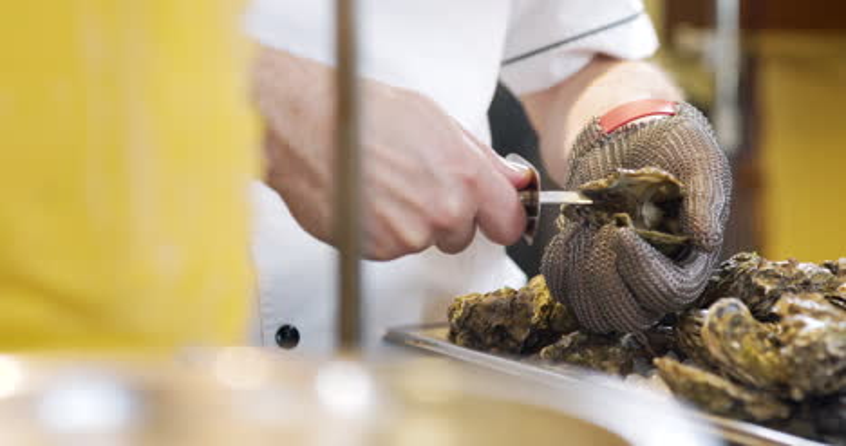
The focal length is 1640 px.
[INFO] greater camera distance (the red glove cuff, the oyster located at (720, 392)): the red glove cuff
